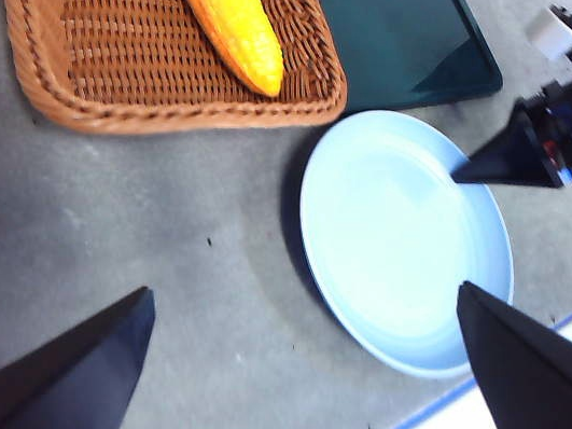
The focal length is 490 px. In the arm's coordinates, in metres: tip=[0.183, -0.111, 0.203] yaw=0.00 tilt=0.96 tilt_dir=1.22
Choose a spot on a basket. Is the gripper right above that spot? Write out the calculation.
Basket: at (56, 99)
Spot straight below the gripper: (159, 389)
Offset right in the picture ≈ -0.081 m
Offset up in the picture ≈ 0.118 m
Picture right, in the arm's axes = (cos(yaw), sin(yaw)) = (cos(0.00), sin(0.00)) = (1.000, 0.000)
Picture up, in the arm's axes = (-sin(yaw), cos(yaw)) = (0.000, 1.000)
Move = offset right * picture right + offset up * picture up = -0.081 * (1.000, 0.000) + 0.118 * (0.000, 1.000) = (-0.081, 0.118) m
New position = tip + move = (0.183, -0.111) + (-0.081, 0.118) = (0.102, 0.007) m
Length of the move = sqrt((-0.081)^2 + 0.118^2) = 0.143 m
Lined up (within 0.02 m)? 0.143 >= 0.02, so no
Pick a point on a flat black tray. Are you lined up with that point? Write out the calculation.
Flat black tray: at (398, 27)
Spot straight below the gripper: (159, 389)
Offset right in the picture ≈ 0.184 m
Offset up in the picture ≈ 0.343 m
Picture right, in the arm's axes = (cos(yaw), sin(yaw)) = (cos(0.00), sin(0.00)) = (1.000, 0.000)
Picture up, in the arm's axes = (-sin(yaw), cos(yaw)) = (0.000, 1.000)
Move = offset right * picture right + offset up * picture up = 0.184 * (1.000, 0.000) + 0.343 * (0.000, 1.000) = (0.184, 0.343) m
New position = tip + move = (0.183, -0.111) + (0.184, 0.343) = (0.367, 0.232) m
Length of the move = sqrt(0.184^2 + 0.343^2) = 0.389 m
Lined up (within 0.02 m)? 0.389 >= 0.02, so no
